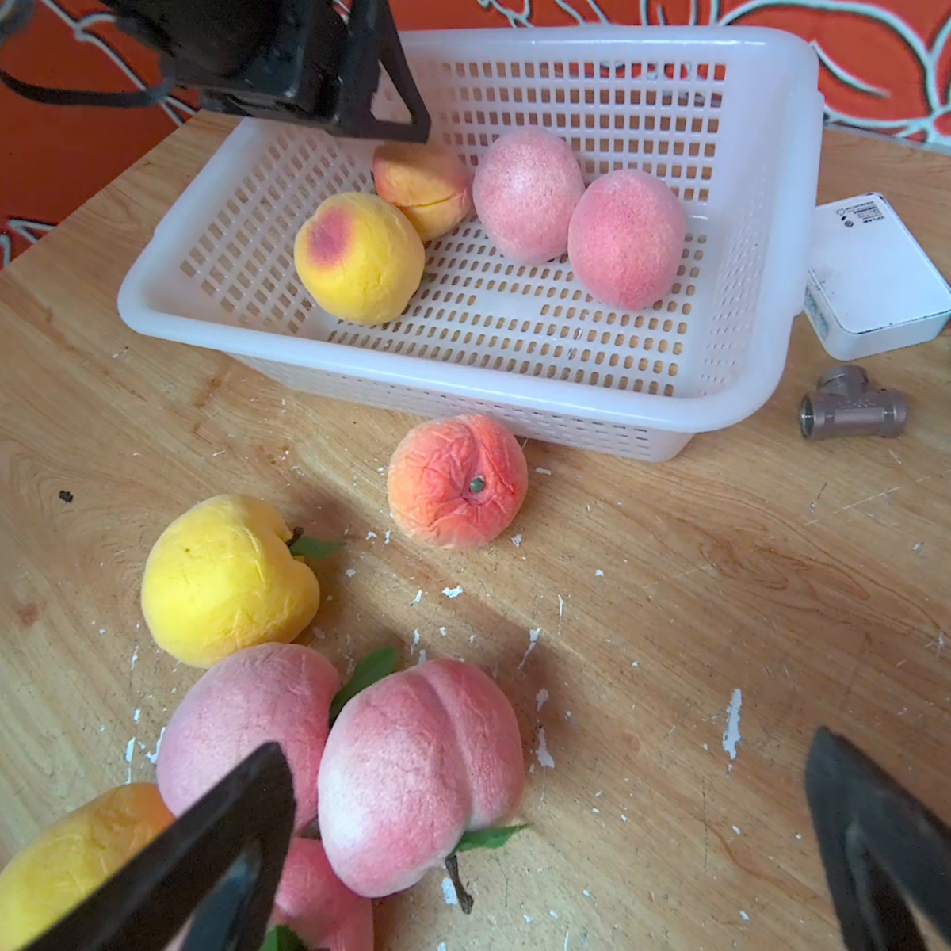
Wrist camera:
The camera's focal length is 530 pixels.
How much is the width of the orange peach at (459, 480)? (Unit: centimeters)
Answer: 6.9 centimeters
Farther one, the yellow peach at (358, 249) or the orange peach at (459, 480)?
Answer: The yellow peach
